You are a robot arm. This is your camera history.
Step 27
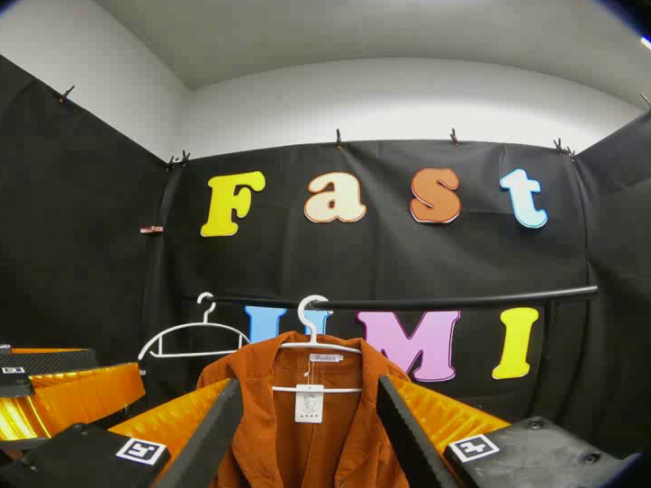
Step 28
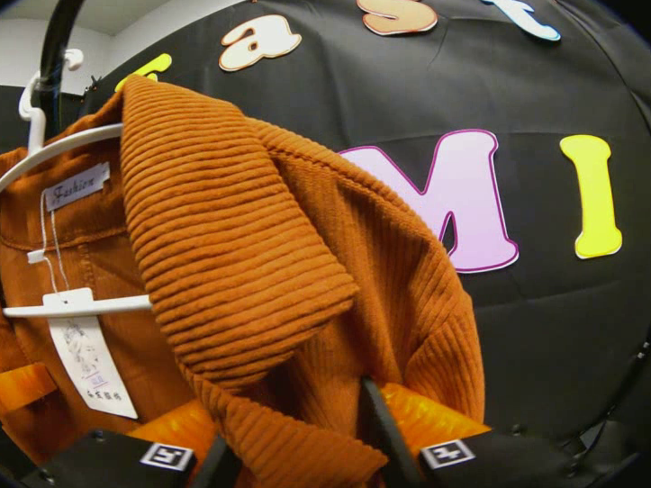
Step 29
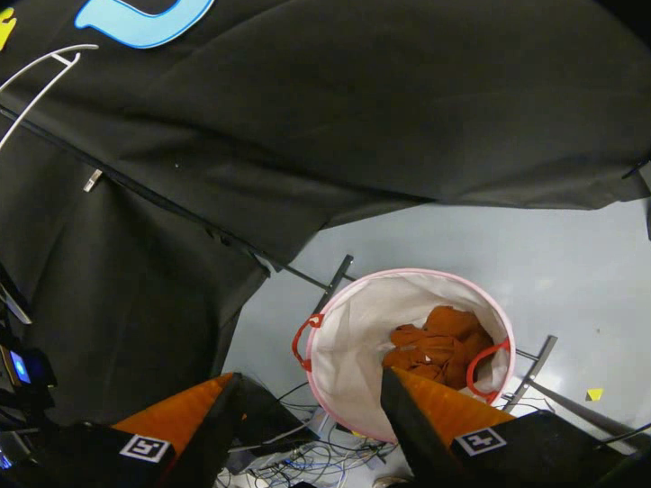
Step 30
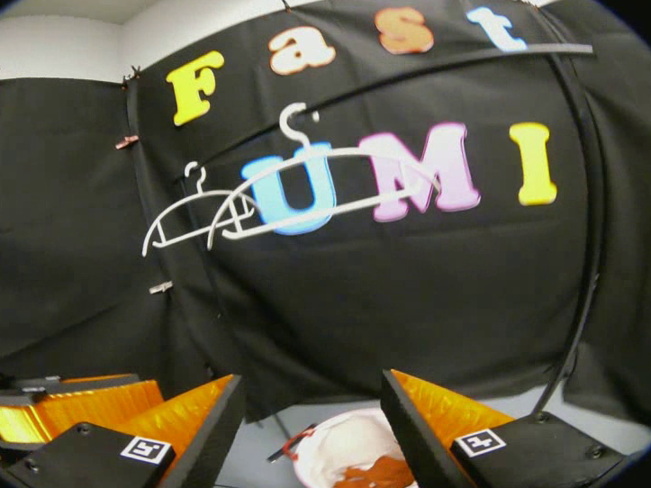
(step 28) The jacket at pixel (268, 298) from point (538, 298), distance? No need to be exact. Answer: about 57 cm
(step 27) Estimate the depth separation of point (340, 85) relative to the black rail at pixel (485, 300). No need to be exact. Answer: about 146 cm
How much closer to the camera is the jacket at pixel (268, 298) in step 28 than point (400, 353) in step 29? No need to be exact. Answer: 70 cm
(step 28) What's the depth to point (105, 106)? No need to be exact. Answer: about 8 cm
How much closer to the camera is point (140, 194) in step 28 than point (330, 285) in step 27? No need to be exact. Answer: 89 cm
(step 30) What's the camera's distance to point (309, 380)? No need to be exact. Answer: about 124 cm
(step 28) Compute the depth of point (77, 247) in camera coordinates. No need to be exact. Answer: about 10 cm
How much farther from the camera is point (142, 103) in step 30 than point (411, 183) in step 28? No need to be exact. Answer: 42 cm
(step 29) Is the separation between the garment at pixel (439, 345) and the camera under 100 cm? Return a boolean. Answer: true
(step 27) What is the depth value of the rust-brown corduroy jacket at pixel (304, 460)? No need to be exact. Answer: about 39 cm
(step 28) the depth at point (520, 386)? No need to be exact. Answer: about 44 cm
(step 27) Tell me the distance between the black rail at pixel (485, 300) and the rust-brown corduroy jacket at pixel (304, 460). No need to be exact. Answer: about 45 cm
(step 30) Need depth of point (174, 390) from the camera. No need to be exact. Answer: about 100 cm
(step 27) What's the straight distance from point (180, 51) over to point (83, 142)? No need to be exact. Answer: about 163 cm
